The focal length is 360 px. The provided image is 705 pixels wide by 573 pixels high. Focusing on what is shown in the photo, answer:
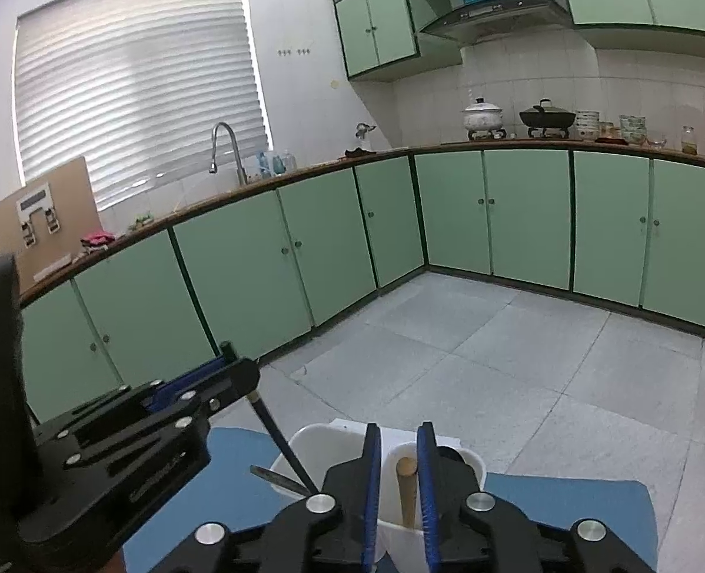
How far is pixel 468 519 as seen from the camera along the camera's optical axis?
0.215 feet

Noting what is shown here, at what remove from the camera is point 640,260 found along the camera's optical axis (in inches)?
46.61

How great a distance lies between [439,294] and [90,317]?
1.656 m

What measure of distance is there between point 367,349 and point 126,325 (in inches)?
39.92

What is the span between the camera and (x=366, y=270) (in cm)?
190.3

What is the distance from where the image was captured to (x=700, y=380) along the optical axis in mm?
815

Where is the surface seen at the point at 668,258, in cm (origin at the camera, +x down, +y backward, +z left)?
(-17.7, -107.0, -128.0)

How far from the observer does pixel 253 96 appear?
1862 millimetres

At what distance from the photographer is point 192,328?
1364 mm

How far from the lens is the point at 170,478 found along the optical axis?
0.315 feet

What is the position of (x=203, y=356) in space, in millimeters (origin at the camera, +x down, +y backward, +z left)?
(272, -1403, 630)

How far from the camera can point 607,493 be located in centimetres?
24.5

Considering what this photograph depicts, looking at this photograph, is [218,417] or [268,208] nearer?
[218,417]

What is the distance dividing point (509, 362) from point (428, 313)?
0.551 m

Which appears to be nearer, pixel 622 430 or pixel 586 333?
pixel 622 430

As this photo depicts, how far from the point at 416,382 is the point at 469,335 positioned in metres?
0.360

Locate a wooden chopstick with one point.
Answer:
(407, 493)

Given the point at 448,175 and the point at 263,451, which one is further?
the point at 448,175
